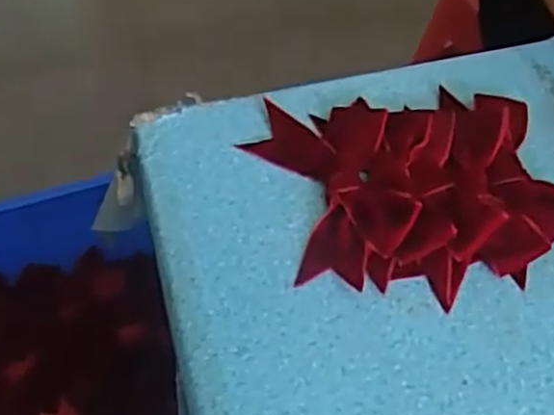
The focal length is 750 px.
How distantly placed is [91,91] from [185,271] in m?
1.233

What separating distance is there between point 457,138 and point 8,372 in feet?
2.794

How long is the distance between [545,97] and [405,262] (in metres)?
0.185

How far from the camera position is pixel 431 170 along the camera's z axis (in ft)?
1.578

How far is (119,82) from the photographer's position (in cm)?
162.7

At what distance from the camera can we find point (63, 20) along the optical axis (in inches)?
70.34

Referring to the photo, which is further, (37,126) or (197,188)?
(37,126)

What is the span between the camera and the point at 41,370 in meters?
1.108

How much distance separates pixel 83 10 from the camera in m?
1.810

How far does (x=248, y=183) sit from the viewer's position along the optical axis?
49.0 cm

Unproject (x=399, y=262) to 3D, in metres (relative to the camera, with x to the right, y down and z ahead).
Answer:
(0.074, 0.033, 0.450)

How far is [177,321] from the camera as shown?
436 mm

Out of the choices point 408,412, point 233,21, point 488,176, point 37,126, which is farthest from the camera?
point 233,21

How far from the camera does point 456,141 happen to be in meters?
0.494

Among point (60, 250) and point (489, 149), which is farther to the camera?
point (60, 250)

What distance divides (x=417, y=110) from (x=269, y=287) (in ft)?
0.563

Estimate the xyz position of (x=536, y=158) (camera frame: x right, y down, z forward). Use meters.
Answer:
(0.176, -0.033, 0.497)

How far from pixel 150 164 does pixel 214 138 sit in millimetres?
46

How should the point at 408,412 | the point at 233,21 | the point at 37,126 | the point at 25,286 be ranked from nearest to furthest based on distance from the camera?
the point at 408,412 < the point at 25,286 < the point at 37,126 < the point at 233,21

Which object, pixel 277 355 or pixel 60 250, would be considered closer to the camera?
pixel 277 355

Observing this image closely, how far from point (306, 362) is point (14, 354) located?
816 mm

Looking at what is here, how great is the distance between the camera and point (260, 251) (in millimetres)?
462

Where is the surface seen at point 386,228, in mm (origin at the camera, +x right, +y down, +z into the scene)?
(68, 13, 456)
